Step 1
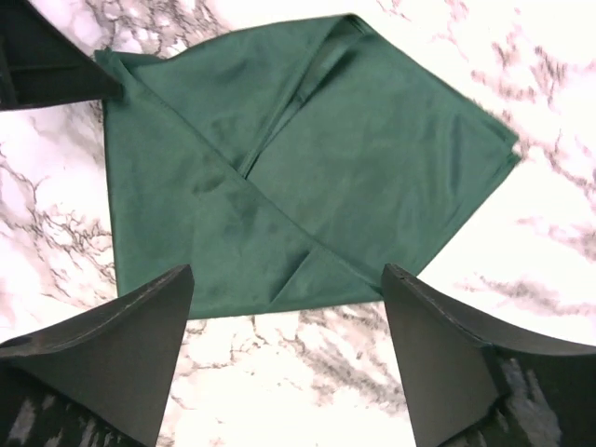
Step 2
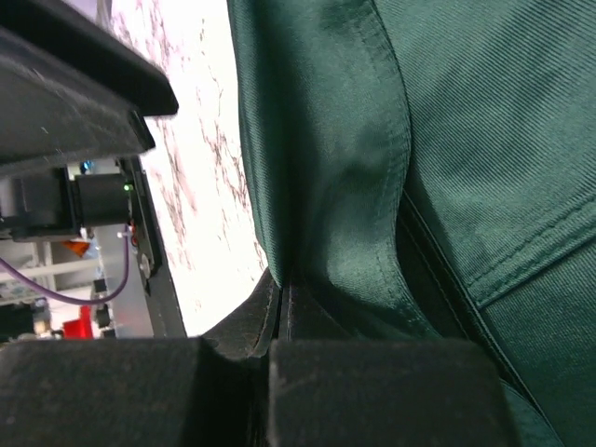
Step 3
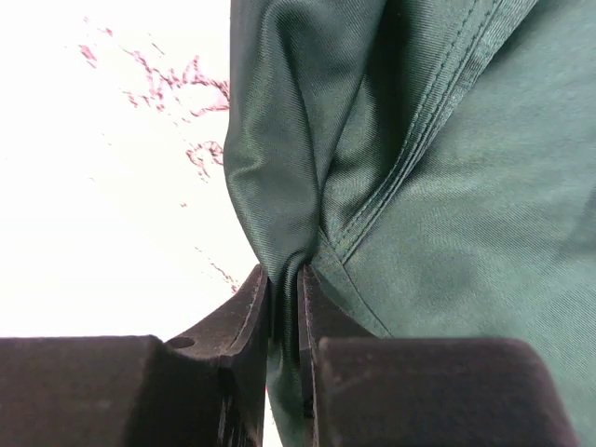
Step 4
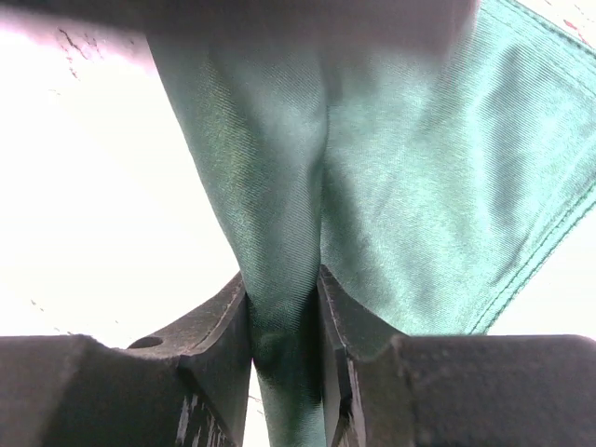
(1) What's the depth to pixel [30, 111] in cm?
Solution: 14.1
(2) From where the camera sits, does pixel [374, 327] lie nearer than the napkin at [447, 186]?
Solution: Yes.
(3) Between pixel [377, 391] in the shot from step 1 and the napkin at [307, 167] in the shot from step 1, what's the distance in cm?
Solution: 19.2
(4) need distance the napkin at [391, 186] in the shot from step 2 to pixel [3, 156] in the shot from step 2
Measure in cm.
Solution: 11.4
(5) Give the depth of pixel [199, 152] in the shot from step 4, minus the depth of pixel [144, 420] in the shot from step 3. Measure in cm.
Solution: 8.8
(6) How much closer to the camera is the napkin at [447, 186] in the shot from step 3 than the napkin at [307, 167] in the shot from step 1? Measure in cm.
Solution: 16.7
